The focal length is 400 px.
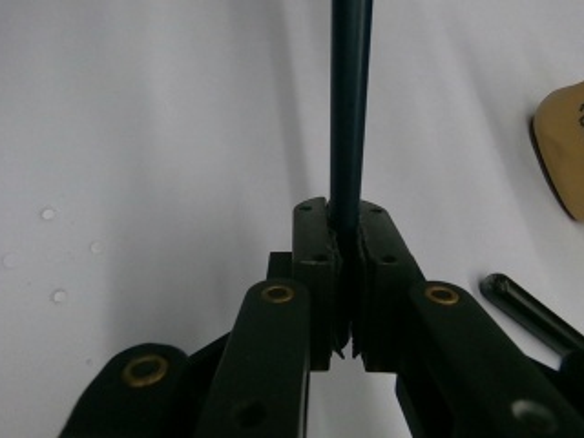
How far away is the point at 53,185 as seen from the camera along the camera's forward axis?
0.111m

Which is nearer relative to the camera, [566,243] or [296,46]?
[296,46]

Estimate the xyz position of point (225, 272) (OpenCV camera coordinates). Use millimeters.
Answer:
(-20, 16, 122)

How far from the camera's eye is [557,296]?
0.183 metres

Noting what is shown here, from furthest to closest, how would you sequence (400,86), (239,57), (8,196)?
(400,86) > (239,57) > (8,196)

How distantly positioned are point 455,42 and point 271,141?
0.494 ft

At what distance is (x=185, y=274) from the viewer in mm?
117

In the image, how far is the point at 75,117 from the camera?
0.394 feet

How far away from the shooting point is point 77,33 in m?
0.130

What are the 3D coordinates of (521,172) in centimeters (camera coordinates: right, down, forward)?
(12.2, -2.5, 20.8)

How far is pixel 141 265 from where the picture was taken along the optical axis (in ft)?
0.371

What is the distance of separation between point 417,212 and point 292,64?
8.1 centimetres

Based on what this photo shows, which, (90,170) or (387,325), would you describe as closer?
(387,325)

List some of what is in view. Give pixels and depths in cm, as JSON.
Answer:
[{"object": "brush handle", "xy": [349, 101], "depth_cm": 6.8}]

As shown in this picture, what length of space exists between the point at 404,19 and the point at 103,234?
0.190 meters

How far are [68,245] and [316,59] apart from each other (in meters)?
0.124

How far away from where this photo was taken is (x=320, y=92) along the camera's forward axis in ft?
0.547

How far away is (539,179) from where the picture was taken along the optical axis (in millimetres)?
213
